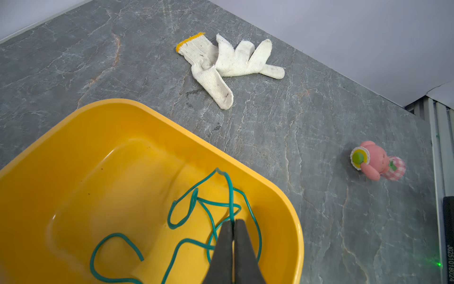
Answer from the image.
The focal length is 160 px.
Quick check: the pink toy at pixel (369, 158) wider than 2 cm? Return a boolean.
true
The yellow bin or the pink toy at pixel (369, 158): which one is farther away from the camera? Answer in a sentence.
The pink toy lies farther out.
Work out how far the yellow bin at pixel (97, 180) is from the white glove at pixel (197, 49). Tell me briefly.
About 24.5 cm apart.
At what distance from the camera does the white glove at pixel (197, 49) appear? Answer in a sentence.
The camera is 29.2 cm from the white glove at pixel (197, 49).
